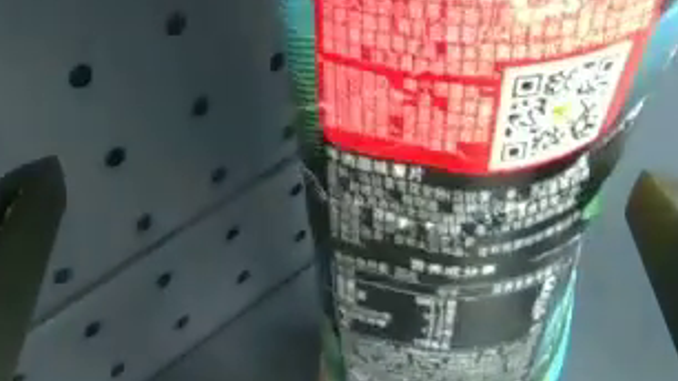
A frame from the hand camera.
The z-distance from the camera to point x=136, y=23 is 6 inches.
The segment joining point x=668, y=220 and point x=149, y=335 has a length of 6 inches.
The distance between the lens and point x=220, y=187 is 8 inches.
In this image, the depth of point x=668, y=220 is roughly 5 inches.
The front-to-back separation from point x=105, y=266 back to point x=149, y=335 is 1 inch.
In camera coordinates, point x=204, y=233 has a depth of 8 inches.
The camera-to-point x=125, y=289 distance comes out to 8 inches.
